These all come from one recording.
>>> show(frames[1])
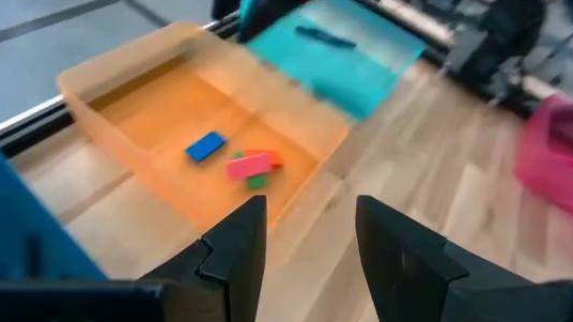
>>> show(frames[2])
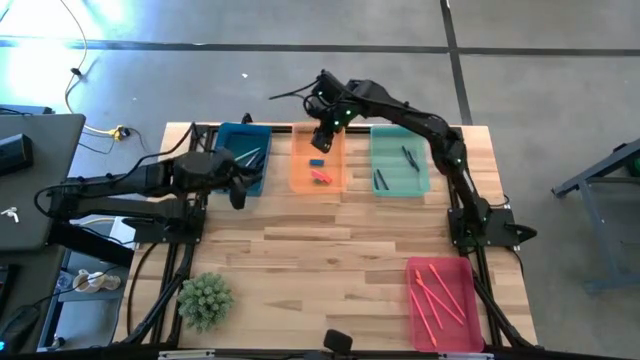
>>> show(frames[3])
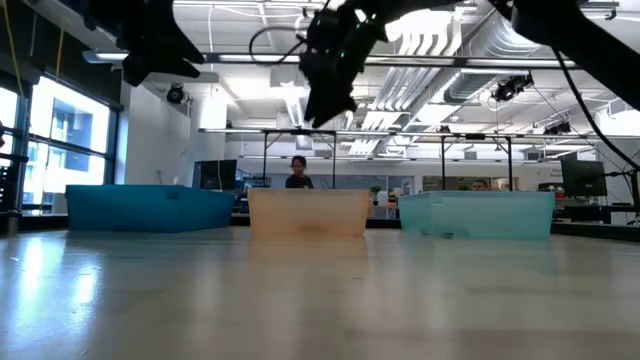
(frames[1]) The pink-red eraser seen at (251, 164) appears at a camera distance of 39 centimetres.
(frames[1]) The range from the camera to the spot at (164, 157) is 38 centimetres.
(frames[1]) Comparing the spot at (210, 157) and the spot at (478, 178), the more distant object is the spot at (478, 178).
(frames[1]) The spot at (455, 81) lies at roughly 64 centimetres from the camera.
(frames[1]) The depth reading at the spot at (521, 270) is 42 centimetres.
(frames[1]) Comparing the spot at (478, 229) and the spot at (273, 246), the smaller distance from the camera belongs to the spot at (273, 246).
